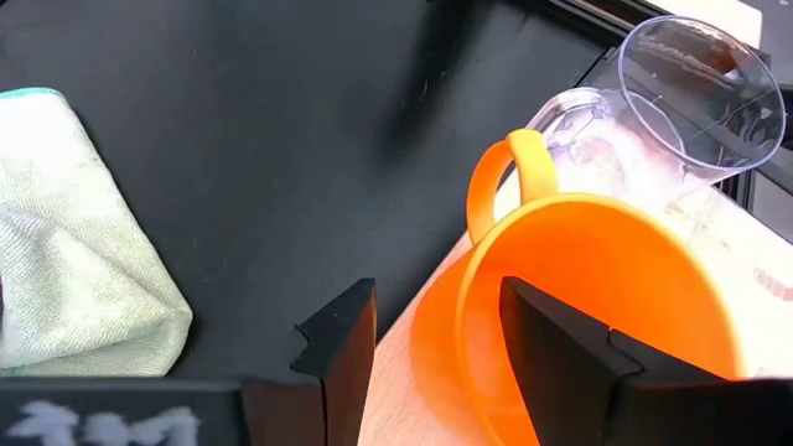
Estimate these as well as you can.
- Looking at the fingertips, which is closer: the handle at (522, 148) or the cloth at (97, 315)? Format: JSON
- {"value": "handle"}
